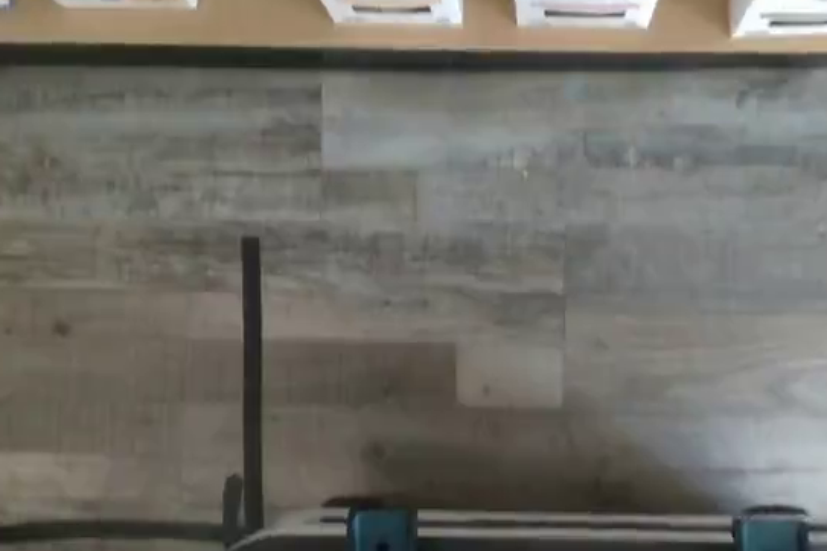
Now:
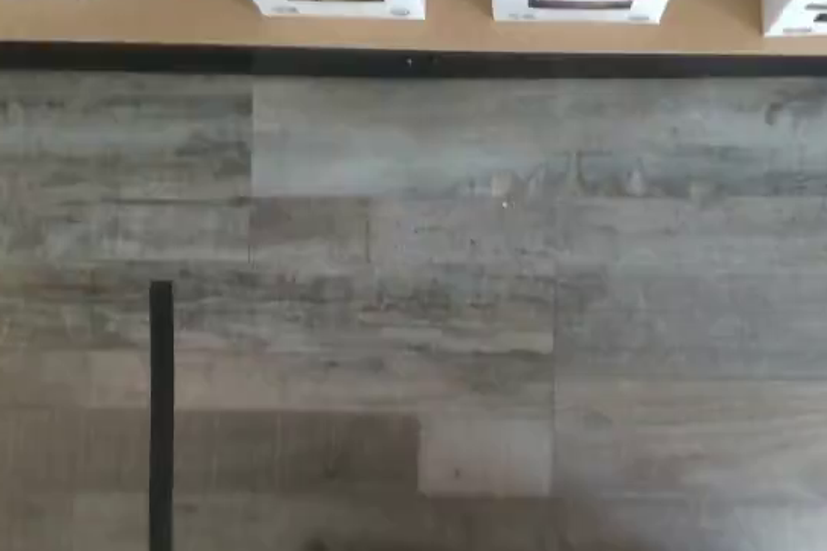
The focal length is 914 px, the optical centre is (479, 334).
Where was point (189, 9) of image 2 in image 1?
[277, 20]
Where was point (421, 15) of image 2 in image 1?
[459, 23]
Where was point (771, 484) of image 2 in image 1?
[738, 397]
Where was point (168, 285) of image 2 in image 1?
[256, 240]
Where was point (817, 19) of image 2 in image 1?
[770, 24]
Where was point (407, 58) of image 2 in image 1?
[448, 57]
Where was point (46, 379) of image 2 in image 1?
[159, 316]
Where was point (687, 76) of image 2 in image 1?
[673, 69]
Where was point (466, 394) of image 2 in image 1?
[494, 327]
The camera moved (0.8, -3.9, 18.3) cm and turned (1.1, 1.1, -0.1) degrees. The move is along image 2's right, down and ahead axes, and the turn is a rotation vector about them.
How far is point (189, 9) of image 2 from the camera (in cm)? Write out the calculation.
Match in image 1: (277, 20)
Lens distortion: small
Corrected for the turn = (277, 20) rotated by (-1.1, -1.1, 0.1) degrees = (260, 38)
Parallax in x = 260 - 189 = 71 px
Pixels from centre = 260 - 479 = -219 px
Depth = (focal length × move right - pixels from centre × move ahead) / parallax = (914 × 0.8 - (-219) × 18.3) / 71 = (731.2 - (-4007.7)) / 71 = 4738.9 / 71 = 66.7 cm
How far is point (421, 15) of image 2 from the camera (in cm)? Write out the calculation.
Match in image 1: (459, 23)
Lens distortion: small
Corrected for the turn = (459, 23) rotated by (-1.1, -1.1, 0.1) degrees = (442, 42)
Parallax in y = 42 - 15 = 27 px
Pixels from centre = 42 - 334 = -292 px
Depth = (focal length × move down - pixels from centre × move ahead) / parallax = (914 × (-3.9) - (-292) × 18.3) / 27 = (-3564.6 - (-5343.6)) / 27 = 1779 / 27 = 65.9 cm
